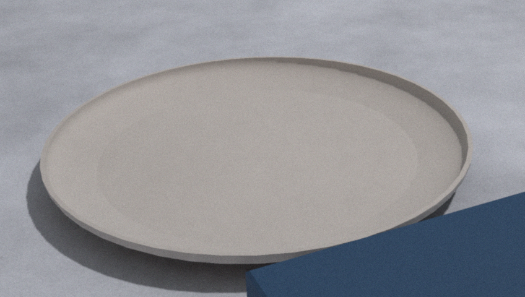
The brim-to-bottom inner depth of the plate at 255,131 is 9 mm.
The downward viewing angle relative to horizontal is 28 deg.
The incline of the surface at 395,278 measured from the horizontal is 0 deg.
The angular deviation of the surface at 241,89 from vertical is 81 deg.
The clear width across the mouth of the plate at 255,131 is 152 mm.
